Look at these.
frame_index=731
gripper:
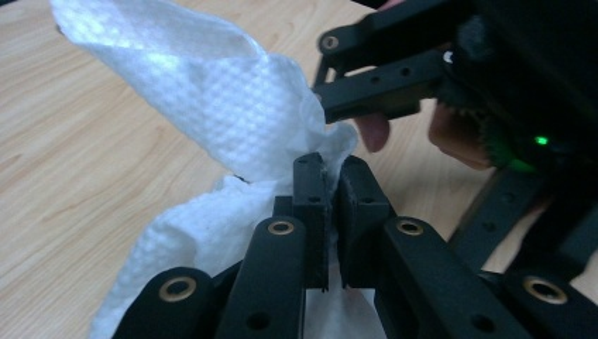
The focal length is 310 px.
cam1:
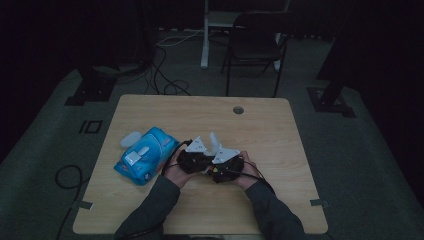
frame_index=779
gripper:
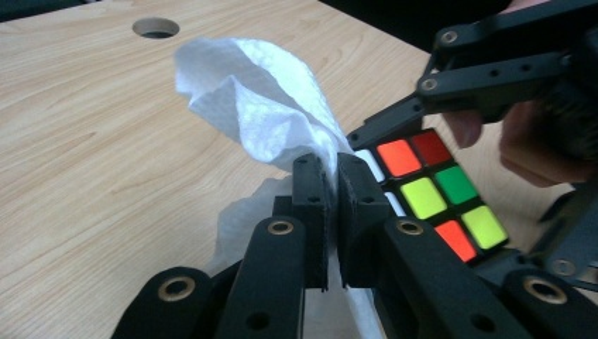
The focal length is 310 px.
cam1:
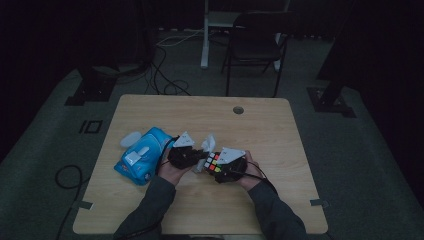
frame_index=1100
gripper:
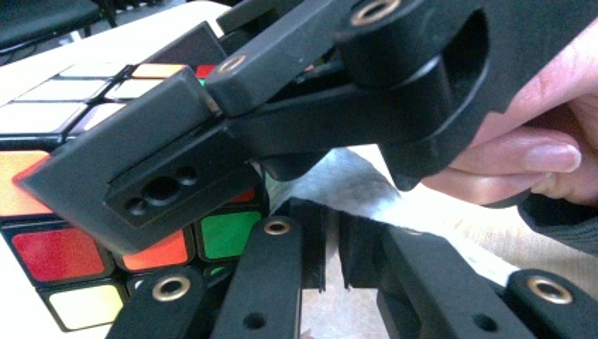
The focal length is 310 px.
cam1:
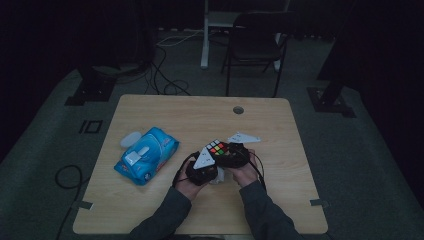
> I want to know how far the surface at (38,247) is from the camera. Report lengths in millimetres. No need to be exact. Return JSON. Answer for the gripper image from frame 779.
{"value_mm": 175}
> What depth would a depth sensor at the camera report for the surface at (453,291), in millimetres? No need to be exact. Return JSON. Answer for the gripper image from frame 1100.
{"value_mm": 61}
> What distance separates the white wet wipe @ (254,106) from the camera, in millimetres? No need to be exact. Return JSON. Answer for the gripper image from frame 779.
{"value_mm": 97}
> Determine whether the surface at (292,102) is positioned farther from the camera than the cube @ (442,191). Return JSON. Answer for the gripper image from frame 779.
{"value": false}
